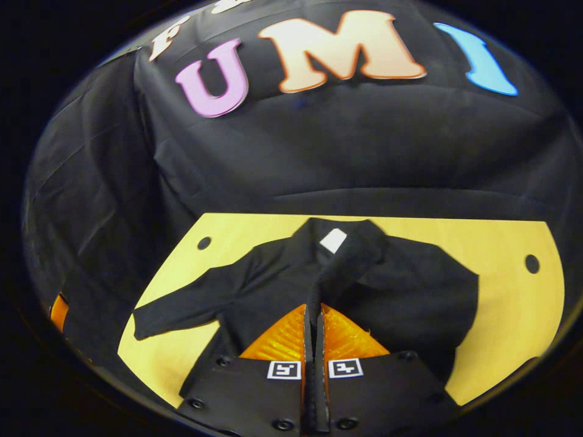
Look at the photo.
### By what amount is pixel (294, 210) deeper than pixel (232, 132) (mm)?
173 mm.

### Find the depth of pixel (432, 301). [mm]
Depth: 205 mm.

### Give the depth of pixel (254, 305) relative to the camera. [mm]
323 mm.

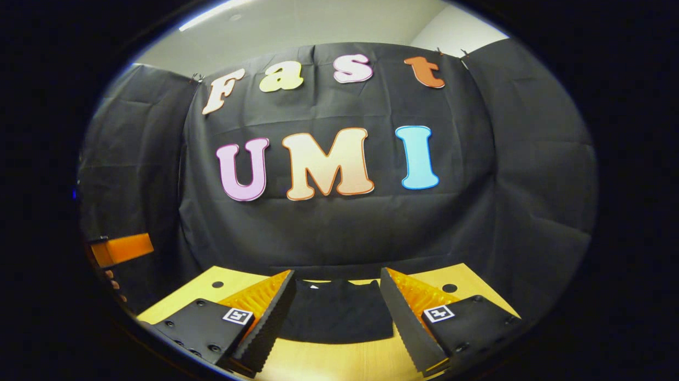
### Find the depth of pixel (278, 240). [mm]
Depth: 726 mm.

### Give the depth of pixel (275, 229) relative to the camera. [mm]
724 mm.

